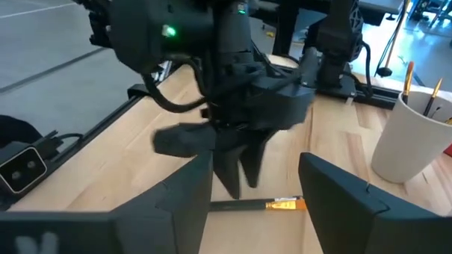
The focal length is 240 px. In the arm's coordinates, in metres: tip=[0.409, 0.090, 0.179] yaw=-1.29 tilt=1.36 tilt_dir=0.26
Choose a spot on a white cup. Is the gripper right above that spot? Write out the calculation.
White cup: at (417, 137)
Where the gripper would land: below the picture
Error right in the picture ~ 0.230 m
Error up in the picture ~ 0.172 m
Picture right, in the arm's axes = (cos(yaw), sin(yaw)) = (cos(-1.29), sin(-1.29)) = (0.277, -0.961)
Picture up, in the arm's axes = (-sin(yaw), cos(yaw)) = (0.961, 0.277)
Move = error right * picture right + error up * picture up = 0.230 * (0.277, -0.961) + 0.172 * (0.961, 0.277) = (0.229, -0.173) m
Goal = tip + move = (0.409, 0.090) + (0.229, -0.173) = (0.638, -0.083) m
Distance to move = sqrt(0.229**2 + (-0.173)**2) = 0.287 m
Lined up (within 0.02 m)? 0.287 >= 0.02, so no
